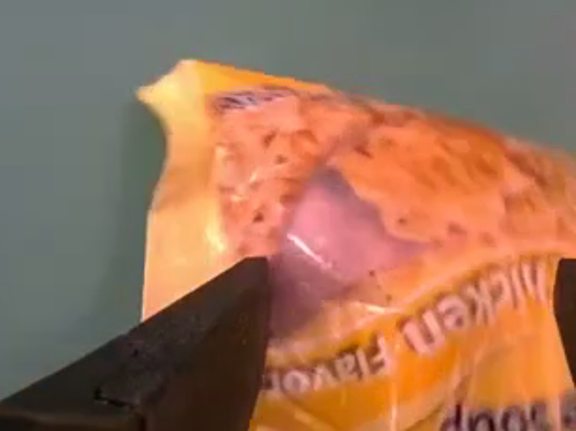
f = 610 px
What's the z-distance of the yellow noodle packet @ (x=393, y=285) from the camera? No need to be exact. 4 inches
Camera-to-point (x=563, y=310) range? No need to be exact. 4 inches
Q: distance between point (x=92, y=45) and point (x=563, y=310)? No need to be exact. 4 inches
Estimate depth: point (x=30, y=167). No need to be exact. 5 inches
